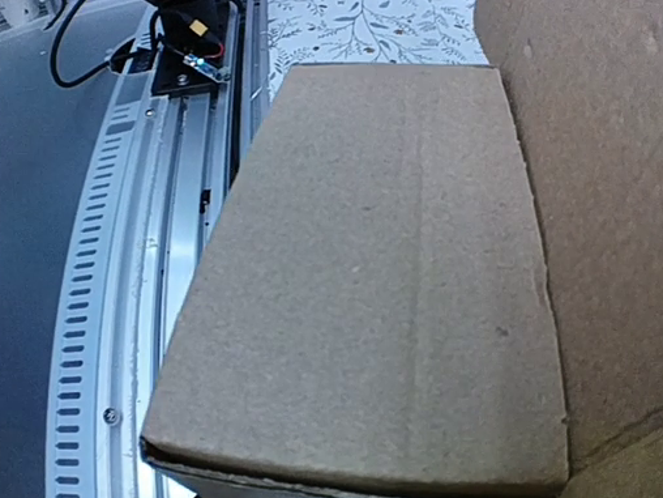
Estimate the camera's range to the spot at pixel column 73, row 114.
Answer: ~0.398 meters
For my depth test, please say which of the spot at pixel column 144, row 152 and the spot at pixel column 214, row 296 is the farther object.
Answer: the spot at pixel column 144, row 152
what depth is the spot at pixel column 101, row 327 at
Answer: ~0.275 meters
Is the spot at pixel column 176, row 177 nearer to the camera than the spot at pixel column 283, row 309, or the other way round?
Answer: the spot at pixel column 283, row 309
